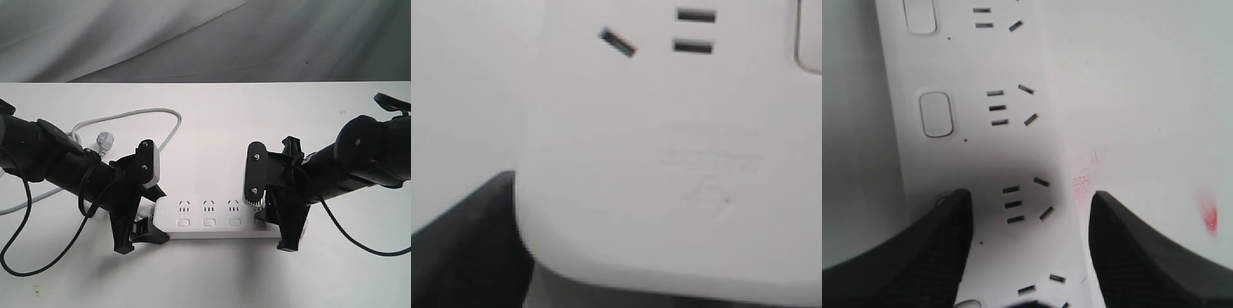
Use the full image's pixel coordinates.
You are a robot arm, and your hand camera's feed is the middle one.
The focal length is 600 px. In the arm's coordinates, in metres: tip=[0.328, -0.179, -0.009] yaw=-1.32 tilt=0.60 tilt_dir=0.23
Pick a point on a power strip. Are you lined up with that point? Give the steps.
Power strip: at (721, 116)
Spot straight below the gripper: (714, 236)
Error right in the image ≈ 0.002 m
Error up in the image ≈ 0.022 m
Image right, in the arm's axes = (cos(yaw), sin(yaw)) = (cos(-1.32), sin(-1.32)) = (0.248, -0.969)
Image up, in the arm's axes = (-sin(yaw), cos(yaw)) = (0.969, 0.248)
Move = error right · image right + error up · image up = 0.002 · (0.248, -0.969) + 0.022 · (0.969, 0.248) = (0.022, 0.004) m
New position = tip + move = (0.328, -0.179) + (0.022, 0.004) = (0.350, -0.175) m
Length of the move = √(0.022² + 0.004²) = 0.022 m
Lined up (within 0.02 m)? 0.022 ≥ 0.02, so no
